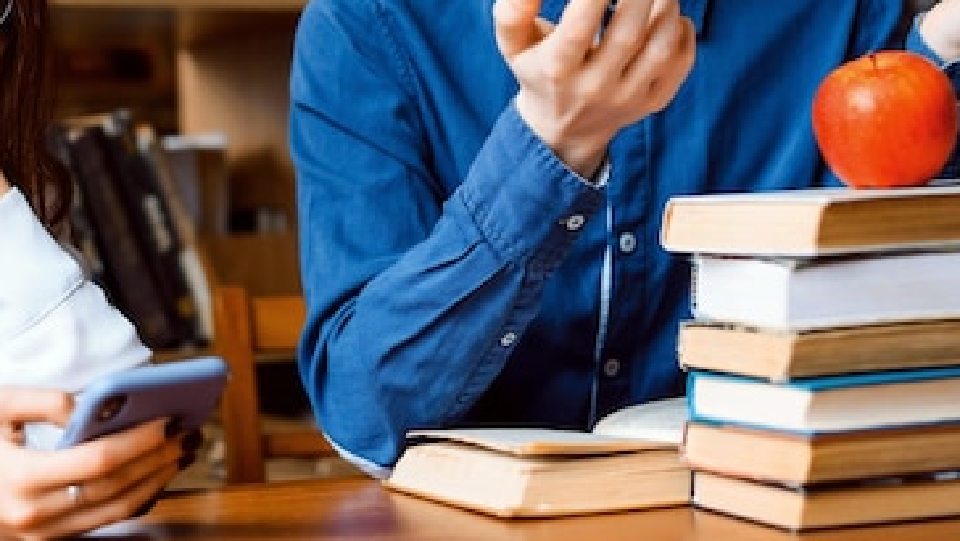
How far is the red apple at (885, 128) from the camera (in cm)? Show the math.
Opposite edges: (812, 120), (959, 120)
Real size ≈ 8.7 cm
Apparent size = 959 - 812 = 147 px
Focal length ≈ 1930 px
Distance = focal length * real size / apparent size = 1930 * 8.7 / 147 = 114.2 cm
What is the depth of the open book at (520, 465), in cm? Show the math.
Opposite edges: (384, 484), (680, 452)
Real size ≈ 17.5 cm
Apparent size = sqrt((680 - 384)^2 + (484 - 452)^2) = 298 px
Distance = focal length * real size / apparent size = 1930 * 17.5 / 298 = 113.3 cm
